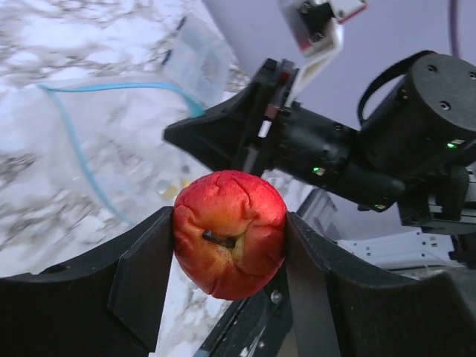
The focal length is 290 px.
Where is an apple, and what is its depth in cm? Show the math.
Location: (229, 231)
Edge pixels: (226, 300), (231, 170)
Apparent span = √((231 - 226)² + (300 - 170)²) = 130 px
Physical span ≈ 6.0 cm
Distance from the camera = focal length · physical span / apparent span = 290 · 6.0 / 130 = 13.4 cm
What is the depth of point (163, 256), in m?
0.123
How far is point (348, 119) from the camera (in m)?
0.748
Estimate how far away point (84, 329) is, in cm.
6.4
